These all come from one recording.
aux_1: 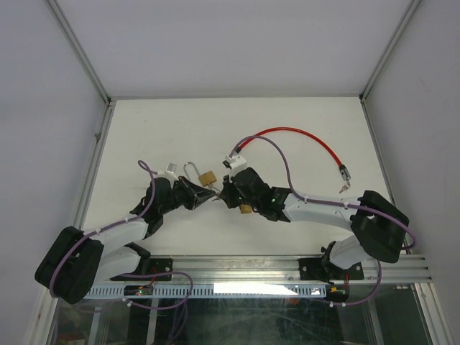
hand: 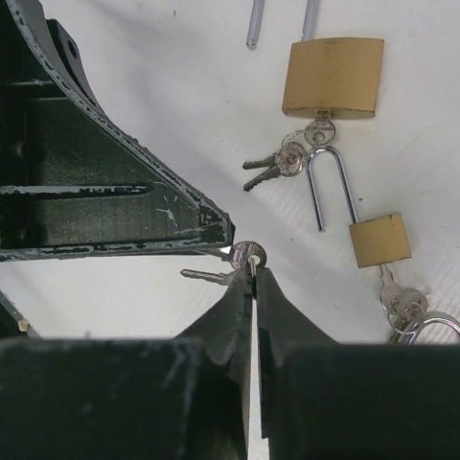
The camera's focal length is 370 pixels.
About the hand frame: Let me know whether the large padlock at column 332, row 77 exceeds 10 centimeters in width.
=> Nope
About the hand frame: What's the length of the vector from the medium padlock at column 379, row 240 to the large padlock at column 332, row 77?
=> 10.1 centimeters
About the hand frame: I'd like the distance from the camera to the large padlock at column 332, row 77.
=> 22.1 centimeters
